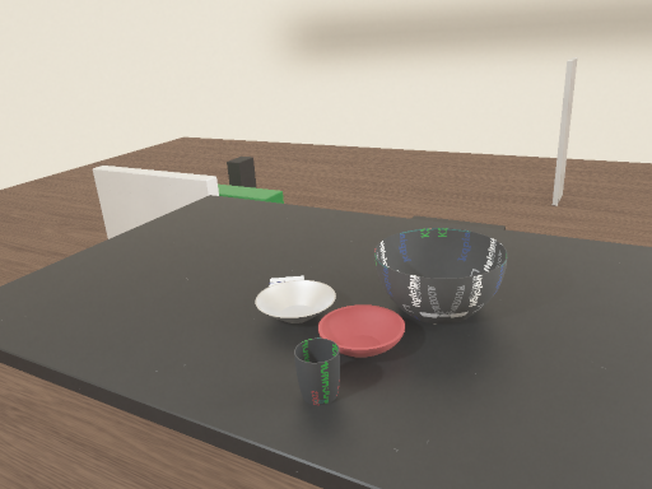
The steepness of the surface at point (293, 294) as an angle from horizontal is 38°.
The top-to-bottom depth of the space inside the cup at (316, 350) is 60 mm.
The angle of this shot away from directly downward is 68°.
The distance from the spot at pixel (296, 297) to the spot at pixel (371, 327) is 154 mm.
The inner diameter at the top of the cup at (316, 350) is 52 mm.
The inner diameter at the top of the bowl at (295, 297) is 120 mm.
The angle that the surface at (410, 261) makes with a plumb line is 25°.
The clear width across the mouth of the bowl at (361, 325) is 112 mm.
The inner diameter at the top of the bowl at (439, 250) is 195 mm.
